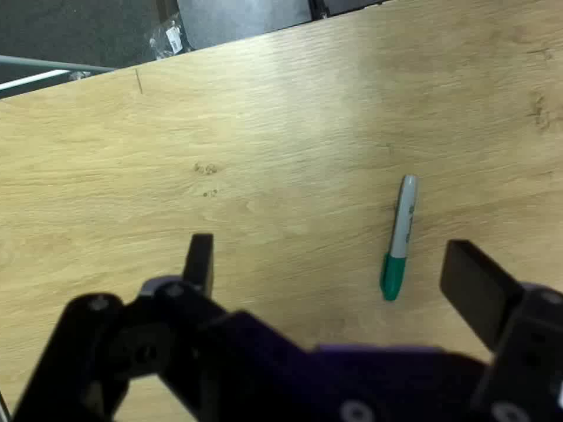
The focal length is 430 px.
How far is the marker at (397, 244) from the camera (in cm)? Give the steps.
True size ≈ 13.7 cm
Edge pixels: (387, 300), (411, 174)
Size in the image = sqrt((411 - 387)^2 + (300 - 174)^2) = 128 px
Depth = focal length * true size / size in the image = 430 * 13.7 / 128 = 46.0 cm
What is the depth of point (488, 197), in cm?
43.6
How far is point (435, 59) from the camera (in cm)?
40.6
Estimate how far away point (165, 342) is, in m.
0.116
